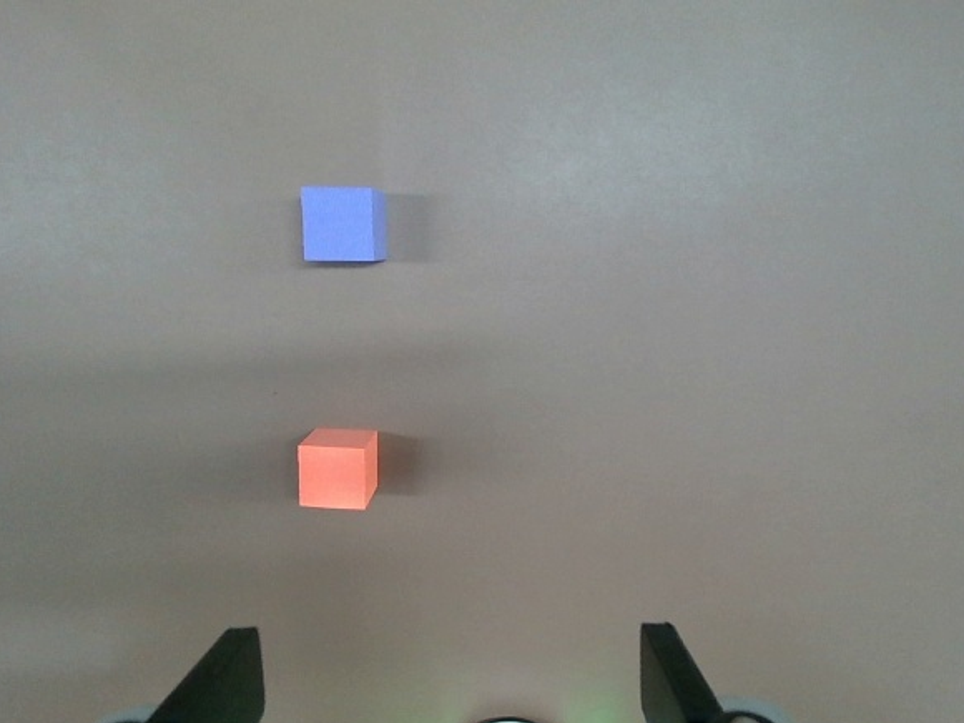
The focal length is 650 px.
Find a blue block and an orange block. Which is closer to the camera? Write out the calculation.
Blue block: at (344, 216), depth ≈ 53.3 cm
Orange block: at (336, 457), depth ≈ 58.8 cm
Comparison: 53.3 < 58.8
Answer: blue block
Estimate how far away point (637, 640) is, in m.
0.698
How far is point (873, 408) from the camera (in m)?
0.628
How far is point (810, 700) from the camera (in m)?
0.712
